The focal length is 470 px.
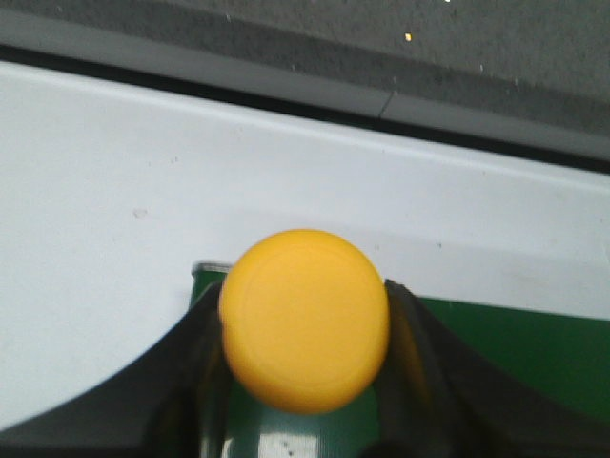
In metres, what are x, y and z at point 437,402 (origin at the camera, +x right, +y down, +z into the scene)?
(0.022, 0.033, 0.079)

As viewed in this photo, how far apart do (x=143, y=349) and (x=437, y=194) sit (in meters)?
0.260

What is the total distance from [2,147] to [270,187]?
0.194 metres

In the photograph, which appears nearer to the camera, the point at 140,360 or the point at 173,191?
the point at 140,360

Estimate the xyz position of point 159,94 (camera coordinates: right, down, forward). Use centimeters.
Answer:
(-12.1, -9.3, 38.9)

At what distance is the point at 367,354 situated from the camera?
0.101m

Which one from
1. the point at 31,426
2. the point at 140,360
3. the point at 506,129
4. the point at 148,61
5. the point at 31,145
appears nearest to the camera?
the point at 31,426

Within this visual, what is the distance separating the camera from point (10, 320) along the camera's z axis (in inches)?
11.36

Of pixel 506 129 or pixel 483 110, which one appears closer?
pixel 483 110

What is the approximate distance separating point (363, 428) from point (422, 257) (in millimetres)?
163

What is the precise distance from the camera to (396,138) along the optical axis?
422 millimetres

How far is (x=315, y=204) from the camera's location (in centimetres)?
37.1

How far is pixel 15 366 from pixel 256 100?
262 millimetres

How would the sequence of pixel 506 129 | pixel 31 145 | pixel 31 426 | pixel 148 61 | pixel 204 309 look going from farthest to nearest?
pixel 506 129
pixel 148 61
pixel 31 145
pixel 204 309
pixel 31 426

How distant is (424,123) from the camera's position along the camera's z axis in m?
0.425

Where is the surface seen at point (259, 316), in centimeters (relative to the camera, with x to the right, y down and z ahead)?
(-1.0, 2.3, 10.1)

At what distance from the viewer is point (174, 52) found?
363 millimetres

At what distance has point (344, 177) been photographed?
15.31 inches

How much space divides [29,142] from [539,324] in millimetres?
368

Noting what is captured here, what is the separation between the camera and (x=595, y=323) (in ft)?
0.965

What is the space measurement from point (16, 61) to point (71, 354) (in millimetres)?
242

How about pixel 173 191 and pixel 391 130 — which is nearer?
pixel 173 191

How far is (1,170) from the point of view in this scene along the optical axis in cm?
33.0
